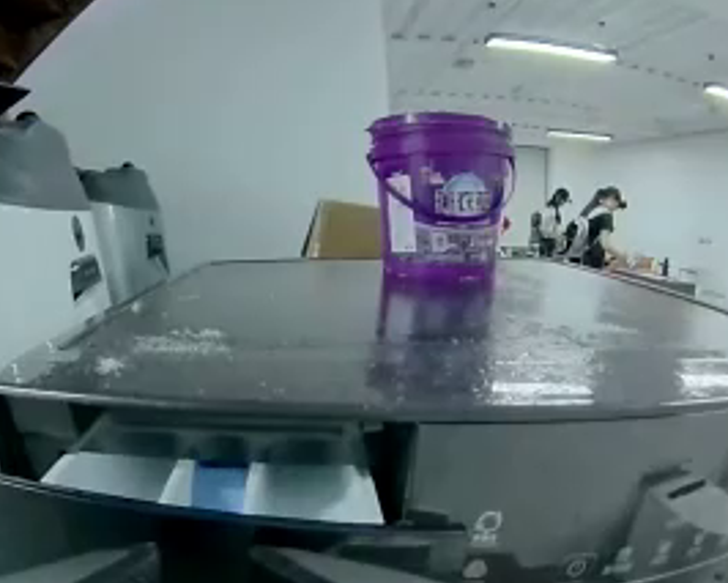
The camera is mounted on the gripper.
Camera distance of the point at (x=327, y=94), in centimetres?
160.0

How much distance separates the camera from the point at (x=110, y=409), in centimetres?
14.6

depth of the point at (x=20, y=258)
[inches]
13.6

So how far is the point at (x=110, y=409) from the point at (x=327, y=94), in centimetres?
166.8

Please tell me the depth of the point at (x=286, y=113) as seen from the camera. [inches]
61.1

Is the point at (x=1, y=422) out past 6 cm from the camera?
yes

